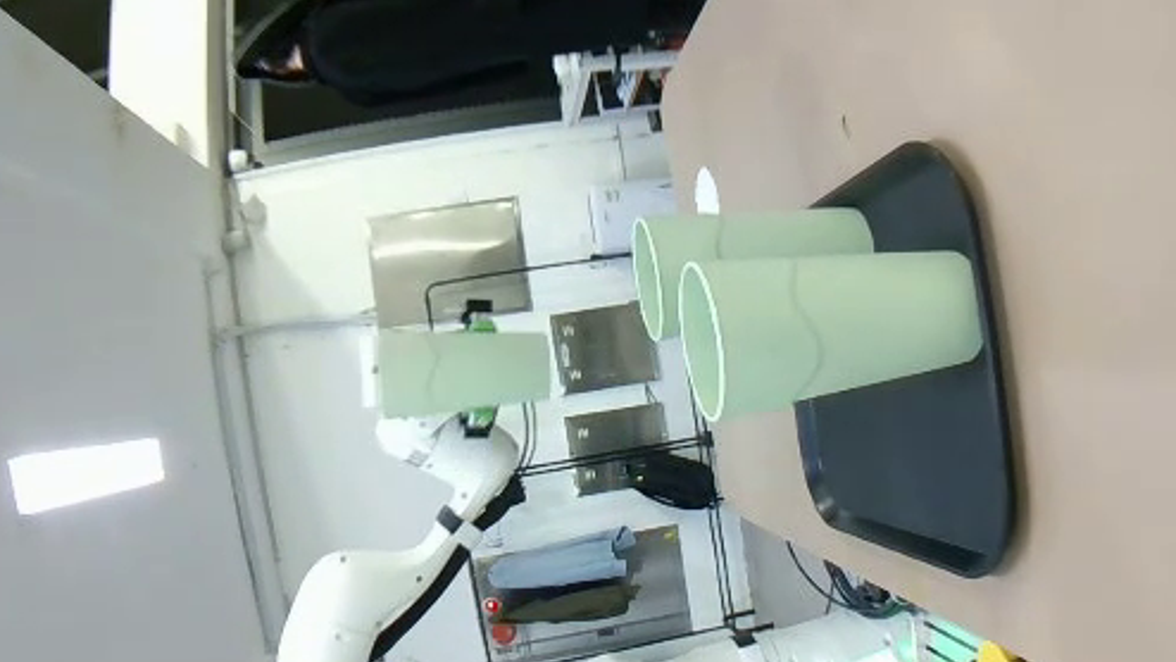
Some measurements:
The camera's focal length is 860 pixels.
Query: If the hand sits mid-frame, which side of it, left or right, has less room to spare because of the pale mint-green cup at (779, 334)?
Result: right
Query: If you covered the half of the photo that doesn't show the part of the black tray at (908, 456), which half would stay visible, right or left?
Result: right
